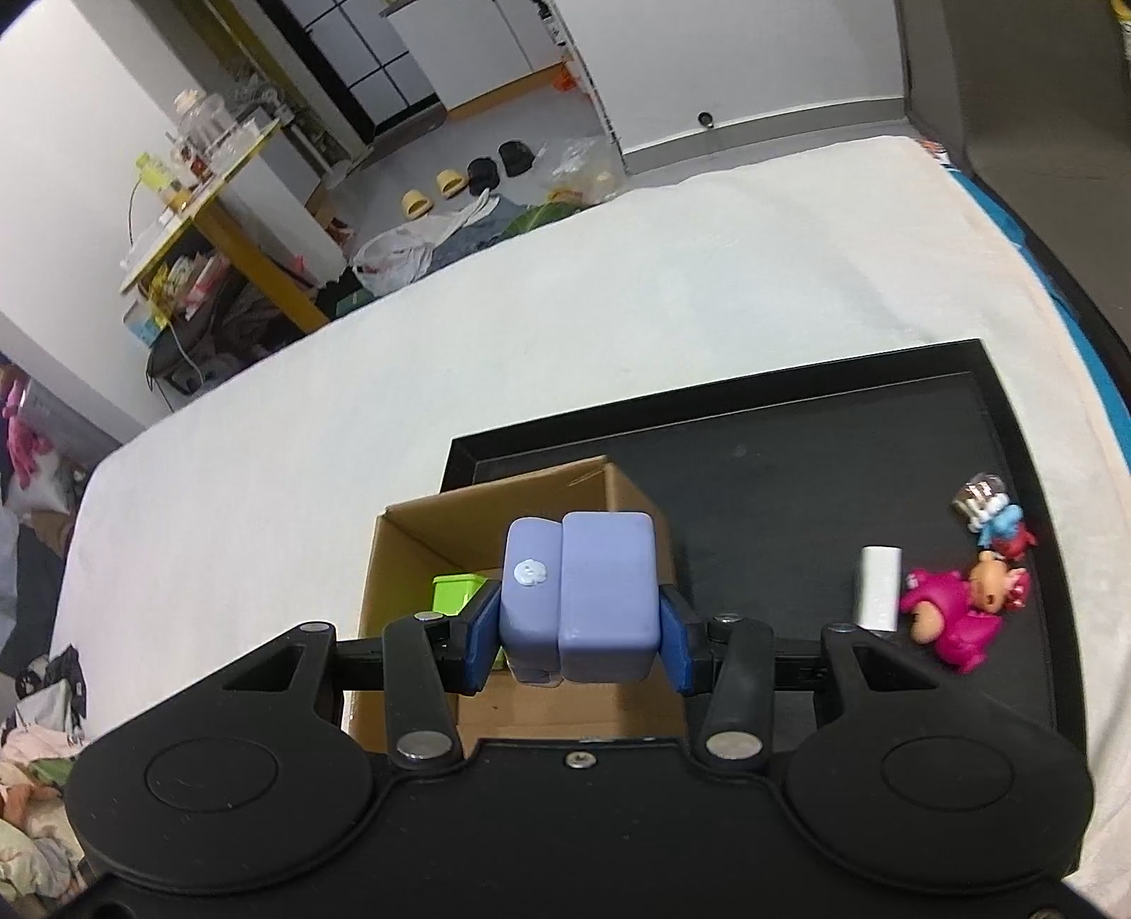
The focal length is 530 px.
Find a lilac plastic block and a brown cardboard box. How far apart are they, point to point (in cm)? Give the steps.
Lilac plastic block: pixel (610, 594), depth ≈ 11.9 cm
Brown cardboard box: pixel (453, 531), depth ≈ 29.7 cm
Offset in the image plane ≈ 8.1 cm
Depth offset = 29.7 - 11.9 = 17.8 cm
Total distance = √(offset in the image plane² + depth offset²) = √(8.1² + 17.8²) = 19.6 cm
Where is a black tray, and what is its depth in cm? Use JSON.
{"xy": [771, 476], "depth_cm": 31.6}
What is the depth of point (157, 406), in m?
1.238
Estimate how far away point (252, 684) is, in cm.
7.1
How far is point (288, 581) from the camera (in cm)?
44.2
